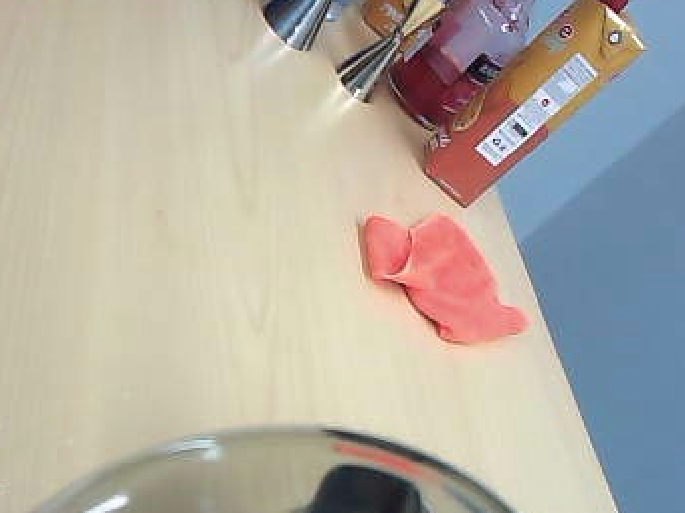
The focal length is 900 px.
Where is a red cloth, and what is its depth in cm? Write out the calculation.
Position in the image: (444, 274)
Edge pixels: (375, 216), (512, 334)
Apparent size = sqrt((512 - 375)^2 + (334 - 216)^2) = 181 px
Real size ≈ 16.4 cm
Distance = focal length * real size / apparent size = 900 * 16.4 / 181 = 81.5 cm
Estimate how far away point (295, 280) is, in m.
0.631
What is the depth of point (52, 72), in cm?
57.7
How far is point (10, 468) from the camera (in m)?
0.386
